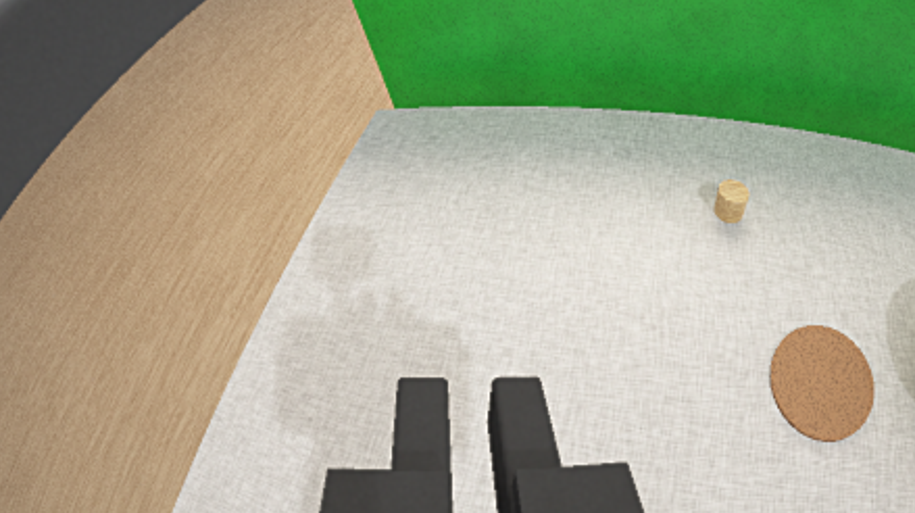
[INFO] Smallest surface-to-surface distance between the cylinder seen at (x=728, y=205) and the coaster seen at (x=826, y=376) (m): 0.123 metres
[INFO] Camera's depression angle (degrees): 50°
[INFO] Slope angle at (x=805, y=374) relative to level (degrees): 0°
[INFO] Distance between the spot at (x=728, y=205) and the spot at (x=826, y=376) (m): 0.178 metres
